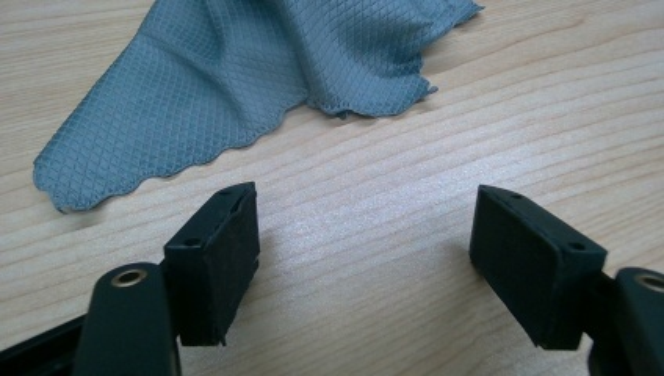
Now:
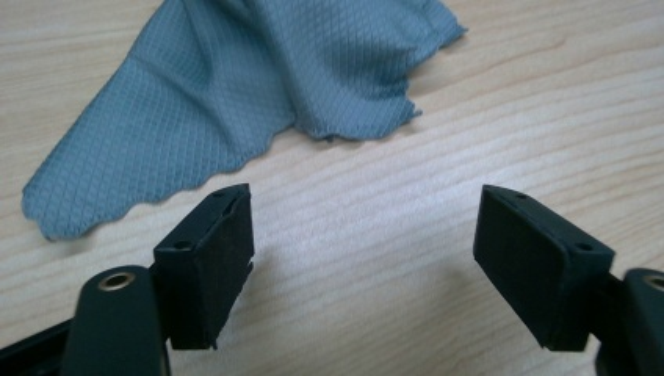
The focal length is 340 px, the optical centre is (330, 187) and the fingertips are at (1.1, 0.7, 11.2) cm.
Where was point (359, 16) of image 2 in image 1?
out of view
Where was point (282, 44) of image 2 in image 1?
[296, 16]
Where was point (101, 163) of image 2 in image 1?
[111, 138]
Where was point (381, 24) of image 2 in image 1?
out of view
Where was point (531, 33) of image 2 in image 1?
[549, 12]
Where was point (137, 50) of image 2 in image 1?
[147, 27]
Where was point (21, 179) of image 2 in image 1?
[32, 153]
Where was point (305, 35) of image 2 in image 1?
[319, 7]
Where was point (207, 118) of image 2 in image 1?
[218, 93]
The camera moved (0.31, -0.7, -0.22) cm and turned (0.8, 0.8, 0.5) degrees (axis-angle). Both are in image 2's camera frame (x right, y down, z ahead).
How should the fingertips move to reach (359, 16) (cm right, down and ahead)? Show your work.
In image 1: out of view, so can't triangulate
Depth by eye ≈ 13.1 cm
Right of the camera = (x - centre x) * depth / focal length = (359 - 330) * 13.1 / 340 = 1.1 cm
Down from the camera = (y - centre y) * depth / focal length = (16 - 187) * 13.1 / 340 = -6.6 cm
Offset = (right, down, depth) - fingertips = (1.1, -6.6, 13.1) - (1.1, 0.7, 11.2) = (0.0, -7.3, 1.9) cm
If I closed now, would that point be between the fingertips? no
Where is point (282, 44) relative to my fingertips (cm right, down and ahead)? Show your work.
In image 1: (296, 16)
Lens distortion: small
Without the rotation = (296, 16) rotated by (-0.8, -0.8, -0.5) degrees = (290, 22)
Disparity in y = 22 - 44 = -22 px
Pixels from centre = 22 - 187 = -165 px
Depth = (focal length * move down - pixels from centre * move ahead) / disparity = (340 * (-0.7) - (-165) * (-0.22)) / (-22) = (-238 - 36.3) / (-22) = -274.3 / (-22) = 12.5 cm
Right of the camera = (x - centre x) * depth / focal length = (282 - 330) * 12.5 / 340 = -1.8 cm
Down from the camera = (y - centre y) * depth / focal length = (44 - 187) * 12.5 / 340 = -5.3 cm
Offset = (right, down, depth) - fingertips = (-1.8, -5.3, 12.5) - (1.1, 0.7, 11.2) = (-2.9, -6.0, 1.3) cm
If I closed now, would that point be between the fingertips? no
